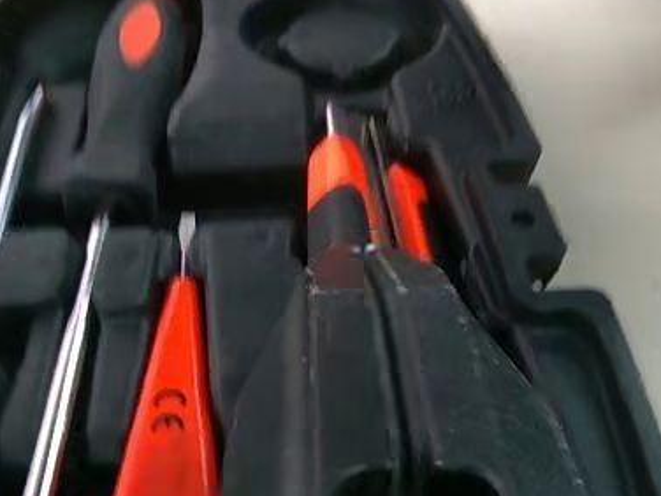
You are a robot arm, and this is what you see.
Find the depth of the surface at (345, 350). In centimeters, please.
6.6 cm.

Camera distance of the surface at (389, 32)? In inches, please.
7.9 in.

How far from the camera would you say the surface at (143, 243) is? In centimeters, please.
14.1 cm.

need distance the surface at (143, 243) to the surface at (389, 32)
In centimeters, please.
10.1 cm.

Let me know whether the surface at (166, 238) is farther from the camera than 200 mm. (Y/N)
N.

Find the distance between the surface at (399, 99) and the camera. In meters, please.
0.171 m.

